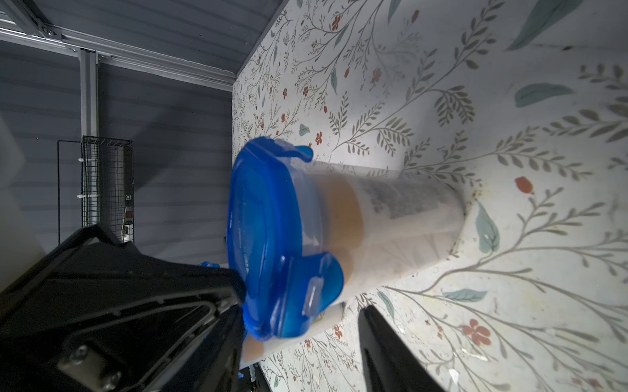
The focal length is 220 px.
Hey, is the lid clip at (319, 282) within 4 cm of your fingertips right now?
Yes
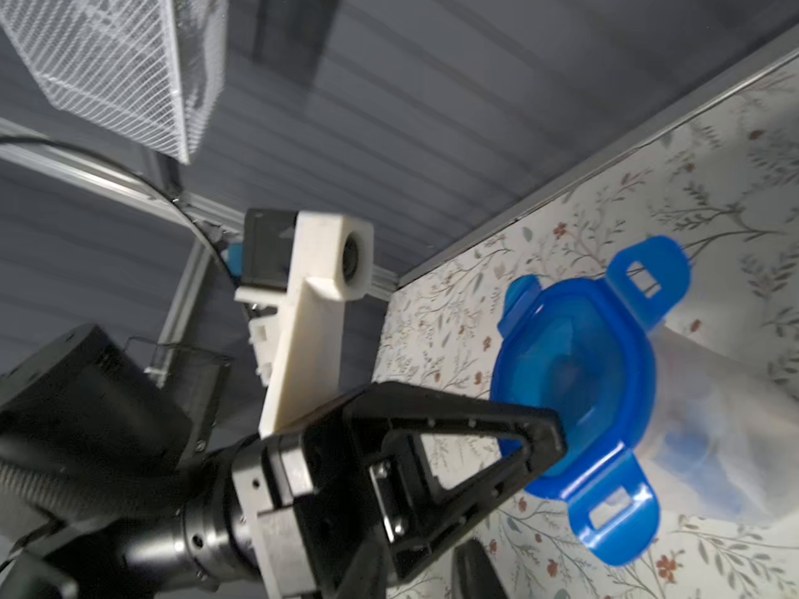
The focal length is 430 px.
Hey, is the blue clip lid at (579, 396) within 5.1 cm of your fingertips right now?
No
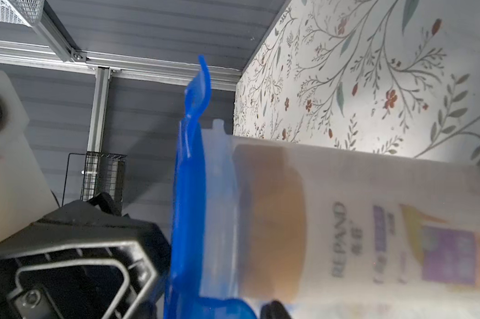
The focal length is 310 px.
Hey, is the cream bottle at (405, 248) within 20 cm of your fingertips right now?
Yes
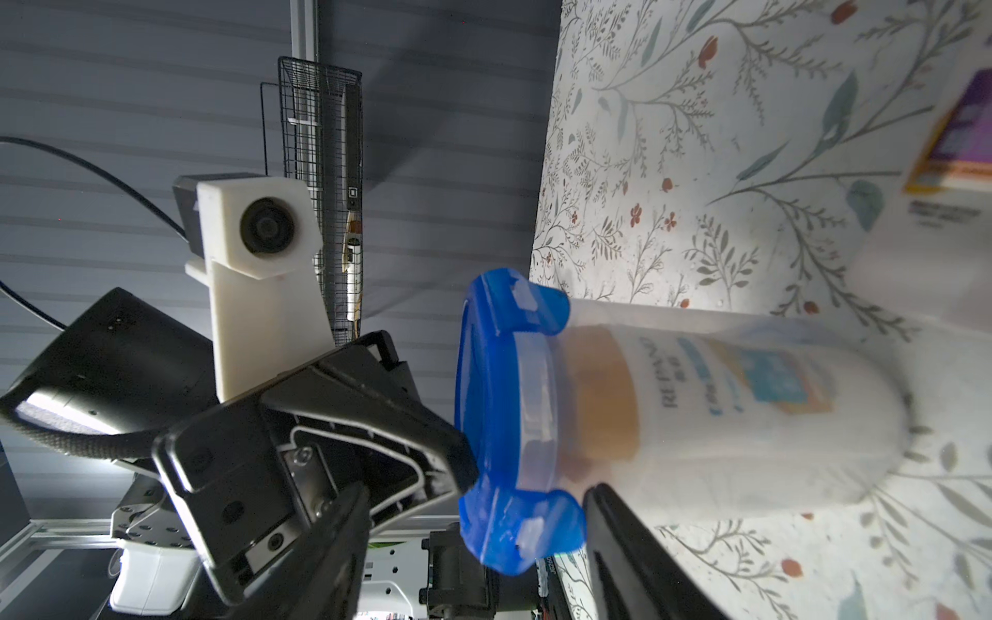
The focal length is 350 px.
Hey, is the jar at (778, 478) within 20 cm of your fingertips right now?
Yes
